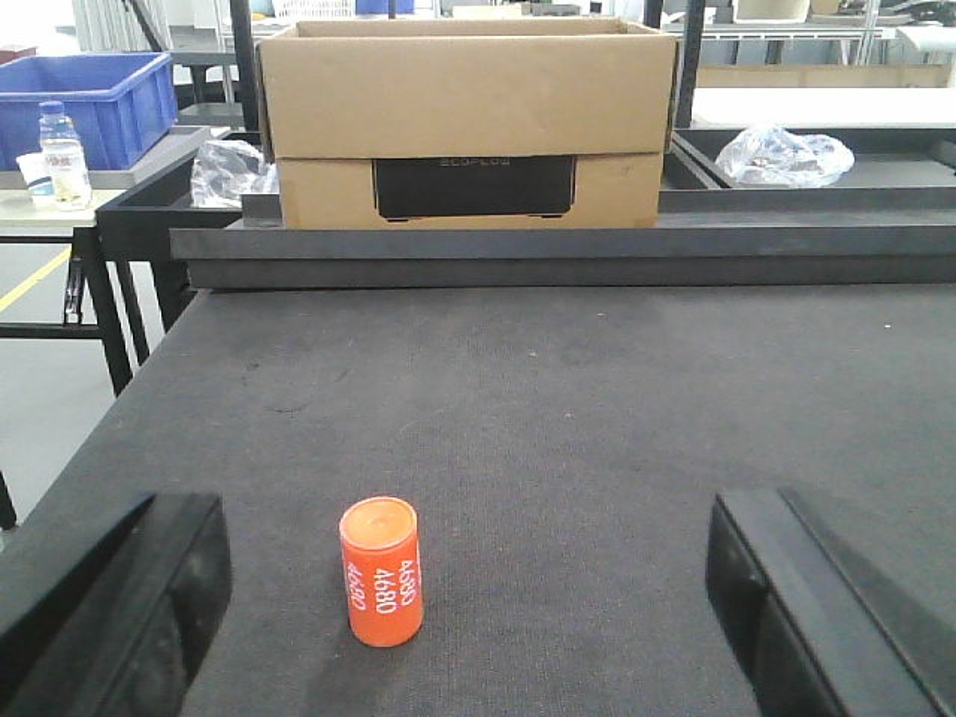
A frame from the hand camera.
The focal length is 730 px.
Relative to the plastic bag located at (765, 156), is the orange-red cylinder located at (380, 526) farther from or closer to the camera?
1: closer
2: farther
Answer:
1
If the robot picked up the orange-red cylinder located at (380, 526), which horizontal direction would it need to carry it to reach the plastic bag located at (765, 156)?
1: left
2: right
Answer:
2
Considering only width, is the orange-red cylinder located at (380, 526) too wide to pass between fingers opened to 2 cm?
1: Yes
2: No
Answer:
1
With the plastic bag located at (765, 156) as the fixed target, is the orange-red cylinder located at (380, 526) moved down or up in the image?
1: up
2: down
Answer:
1
